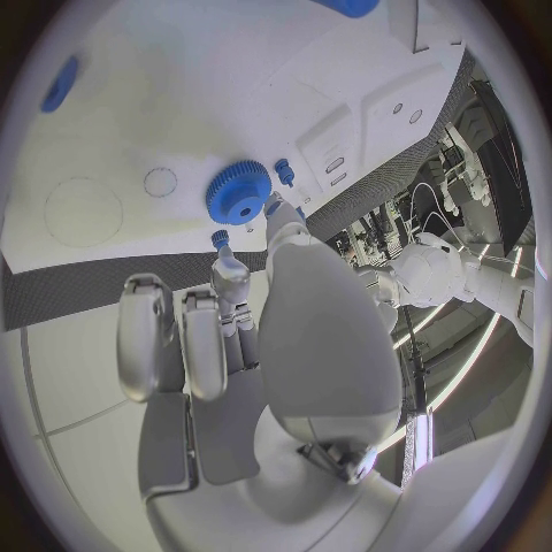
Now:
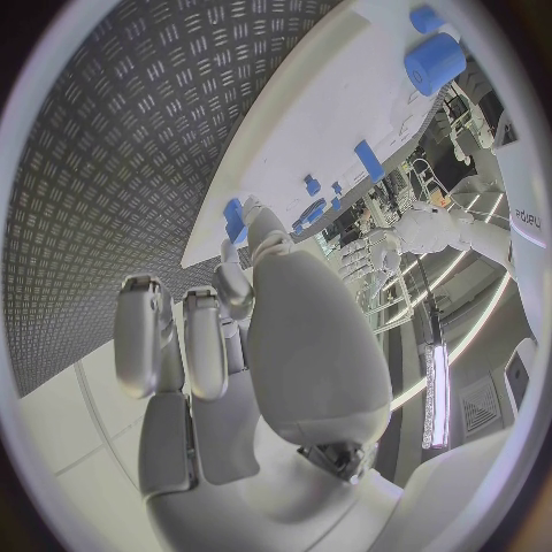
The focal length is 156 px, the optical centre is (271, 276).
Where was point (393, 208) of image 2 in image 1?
[381, 248]
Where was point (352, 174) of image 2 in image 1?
[322, 150]
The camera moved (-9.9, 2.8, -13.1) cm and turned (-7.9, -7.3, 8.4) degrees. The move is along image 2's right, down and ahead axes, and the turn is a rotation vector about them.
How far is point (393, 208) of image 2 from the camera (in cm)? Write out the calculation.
Same point in image 1: (381, 248)
Lens distortion: too large to triangulate
Estimated depth ≈ 67.1 cm
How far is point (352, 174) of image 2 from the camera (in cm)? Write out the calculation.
Same point in image 1: (322, 150)
Lens distortion: too large to triangulate
Estimated depth ≈ 23.7 cm
